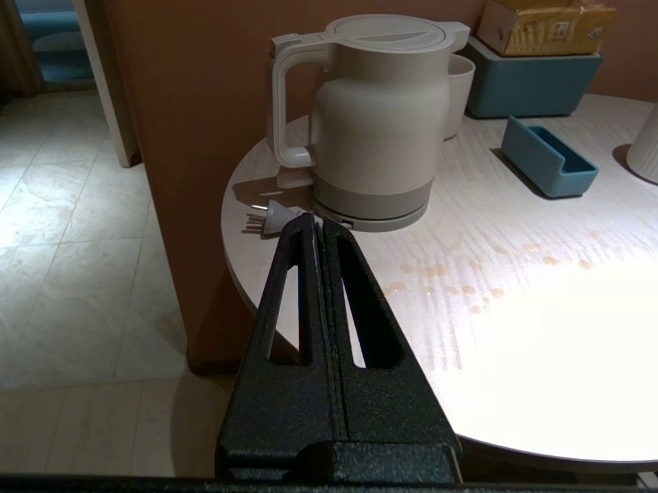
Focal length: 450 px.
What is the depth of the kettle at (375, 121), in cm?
44.7
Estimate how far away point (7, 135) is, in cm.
226.8
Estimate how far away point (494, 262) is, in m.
0.455
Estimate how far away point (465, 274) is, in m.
0.442
